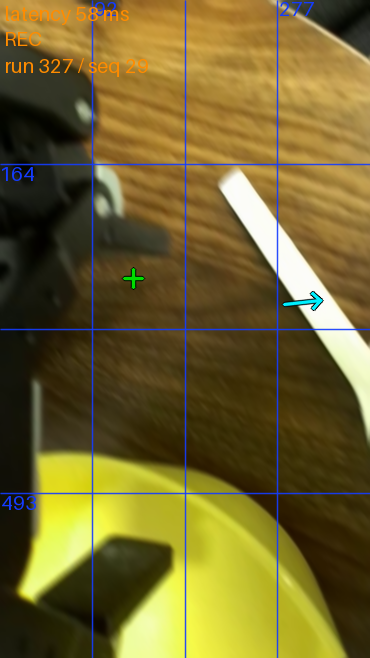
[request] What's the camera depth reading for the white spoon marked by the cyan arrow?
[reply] Roughly 185 mm.
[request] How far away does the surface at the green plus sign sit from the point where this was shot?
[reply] The camera is 225 mm from the surface at the green plus sign.
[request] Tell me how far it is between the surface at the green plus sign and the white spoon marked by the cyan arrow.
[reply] They're about 82 mm apart.
